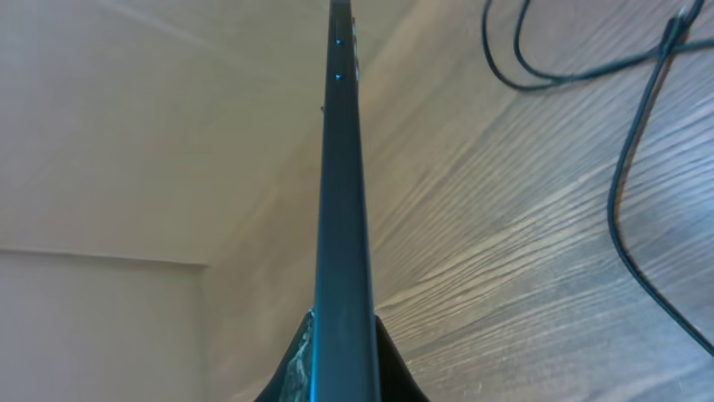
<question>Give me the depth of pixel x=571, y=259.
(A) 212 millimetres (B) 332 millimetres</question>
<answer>B</answer>
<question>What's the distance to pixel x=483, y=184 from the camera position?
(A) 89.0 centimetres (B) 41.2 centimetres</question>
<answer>B</answer>
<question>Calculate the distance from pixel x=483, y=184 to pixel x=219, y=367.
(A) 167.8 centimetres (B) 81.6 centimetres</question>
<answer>B</answer>
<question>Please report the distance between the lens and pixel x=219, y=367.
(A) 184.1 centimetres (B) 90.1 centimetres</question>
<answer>B</answer>
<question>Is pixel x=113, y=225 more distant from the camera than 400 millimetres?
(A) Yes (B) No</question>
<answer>A</answer>
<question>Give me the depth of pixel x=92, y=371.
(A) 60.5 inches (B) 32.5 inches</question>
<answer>B</answer>
